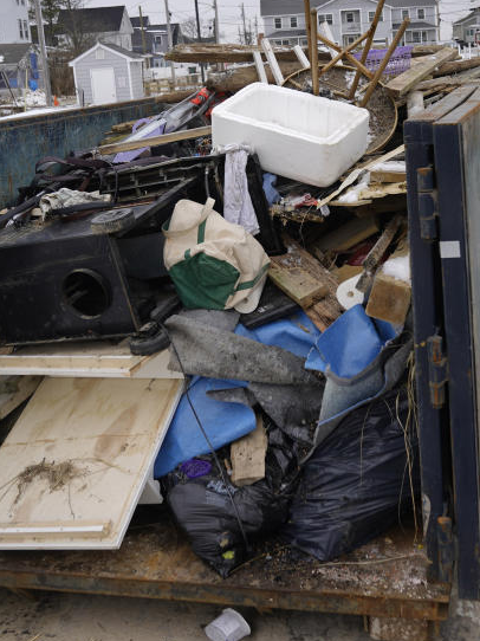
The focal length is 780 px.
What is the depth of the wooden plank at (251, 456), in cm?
334.0
